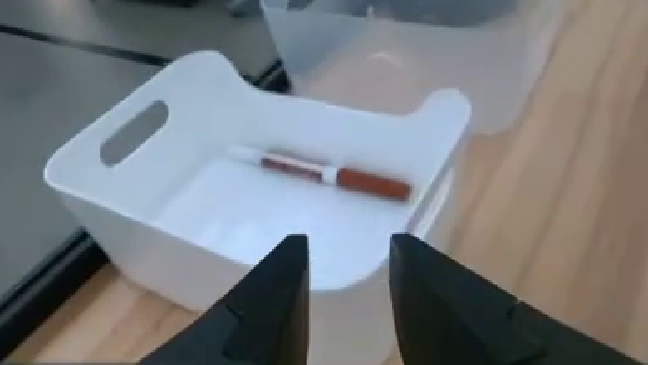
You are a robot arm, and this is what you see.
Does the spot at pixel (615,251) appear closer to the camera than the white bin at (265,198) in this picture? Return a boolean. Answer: true
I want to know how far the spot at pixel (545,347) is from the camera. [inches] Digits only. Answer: 2.5
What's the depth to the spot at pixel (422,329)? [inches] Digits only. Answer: 3.4
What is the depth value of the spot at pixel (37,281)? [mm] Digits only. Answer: 306
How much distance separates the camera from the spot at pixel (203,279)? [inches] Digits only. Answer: 9.8
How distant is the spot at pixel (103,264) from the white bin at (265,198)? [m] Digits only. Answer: 0.108
